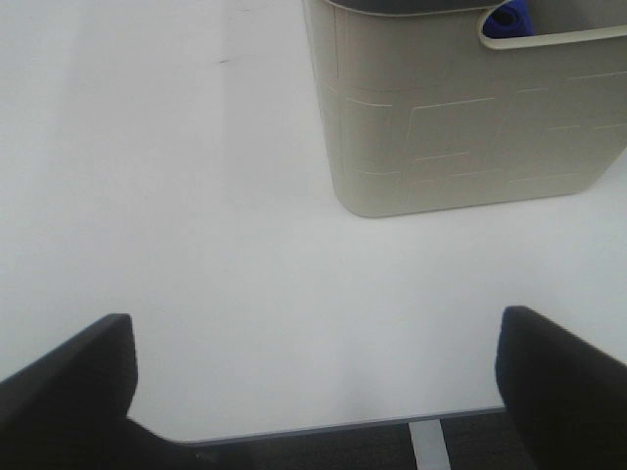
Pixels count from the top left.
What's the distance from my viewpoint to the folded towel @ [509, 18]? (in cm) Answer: 39.5 cm
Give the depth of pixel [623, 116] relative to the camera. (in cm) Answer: 31.5 cm
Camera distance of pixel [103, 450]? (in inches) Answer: 4.0 in
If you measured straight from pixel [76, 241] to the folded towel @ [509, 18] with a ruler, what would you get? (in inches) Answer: 15.3 in
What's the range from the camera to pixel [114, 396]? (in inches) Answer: 4.2 in
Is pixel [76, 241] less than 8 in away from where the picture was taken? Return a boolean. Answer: false
